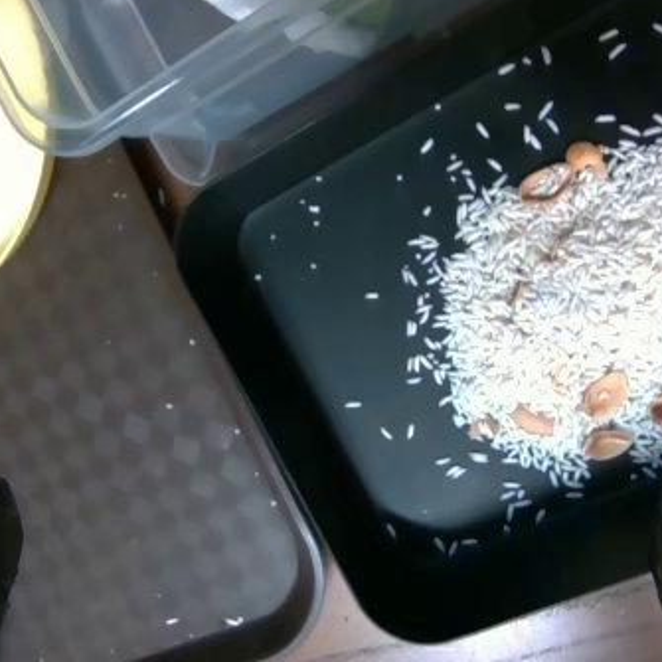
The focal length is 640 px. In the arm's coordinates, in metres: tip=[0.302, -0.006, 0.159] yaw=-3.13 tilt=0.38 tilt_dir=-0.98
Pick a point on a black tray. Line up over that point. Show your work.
Black tray: pixel (317, 346)
Where the gripper would land: (417, 345)
Gap right in the image ≈ -0.042 m
Gap up in the image ≈ -0.002 m
Image right, in the arm's axes = (cos(yaw), sin(yaw)) = (cos(-3.13), sin(-3.13)) = (-1.000, -0.012)
Image up, in the arm's axes = (-sin(yaw), cos(yaw)) = (0.012, -1.000)
Move = gap right × image right + gap up × image up = -0.042 × (-1.000, -0.012) + (-0.002) × (0.012, -1.000) = (0.042, 0.003) m
New position = tip + move = (0.302, -0.006) + (0.042, 0.003) = (0.344, -0.003) m
Length of the move = √(0.042² + 0.003²) = 0.042 m
Lined up before moving (within 0.02 m)? 0.042 ≥ 0.02, so no
